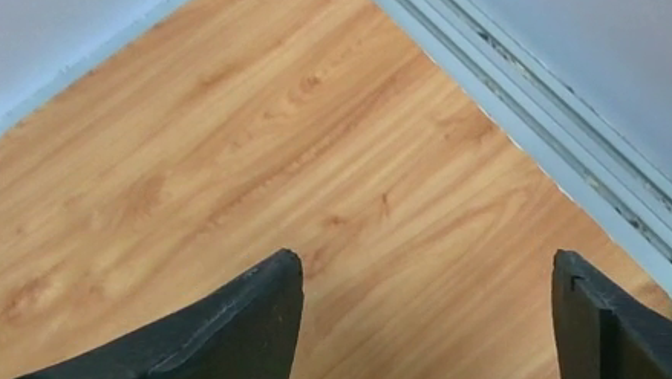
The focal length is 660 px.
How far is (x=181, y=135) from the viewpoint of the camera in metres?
0.56

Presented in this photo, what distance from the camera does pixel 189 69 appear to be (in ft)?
1.93

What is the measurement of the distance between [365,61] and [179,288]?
226 millimetres

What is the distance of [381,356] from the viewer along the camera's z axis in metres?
0.45

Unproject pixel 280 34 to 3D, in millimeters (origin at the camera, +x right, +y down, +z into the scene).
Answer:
(-44, -133, 577)

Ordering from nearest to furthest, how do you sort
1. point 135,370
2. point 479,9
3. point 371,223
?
point 135,370
point 371,223
point 479,9

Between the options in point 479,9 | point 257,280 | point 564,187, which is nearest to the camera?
point 257,280

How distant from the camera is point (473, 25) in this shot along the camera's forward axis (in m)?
0.56

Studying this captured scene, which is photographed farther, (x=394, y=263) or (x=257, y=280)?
(x=394, y=263)

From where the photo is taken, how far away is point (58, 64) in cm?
62.7

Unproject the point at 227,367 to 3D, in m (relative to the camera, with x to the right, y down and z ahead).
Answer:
(-0.016, 0.027, 0.103)

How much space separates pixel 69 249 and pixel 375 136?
25.4 centimetres

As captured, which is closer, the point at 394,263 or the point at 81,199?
the point at 394,263

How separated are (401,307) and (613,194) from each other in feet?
0.58

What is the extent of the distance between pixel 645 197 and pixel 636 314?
40.7 centimetres

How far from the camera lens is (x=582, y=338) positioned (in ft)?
0.36

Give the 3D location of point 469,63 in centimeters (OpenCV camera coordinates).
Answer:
(11.0, -10.4, 53.1)

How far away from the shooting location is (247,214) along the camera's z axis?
51.9 centimetres

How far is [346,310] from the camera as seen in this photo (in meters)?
0.47

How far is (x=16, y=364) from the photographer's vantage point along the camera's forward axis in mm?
529

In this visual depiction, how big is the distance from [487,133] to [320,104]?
13.8 centimetres

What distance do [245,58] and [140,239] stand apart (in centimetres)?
17.0

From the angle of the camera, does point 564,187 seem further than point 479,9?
No
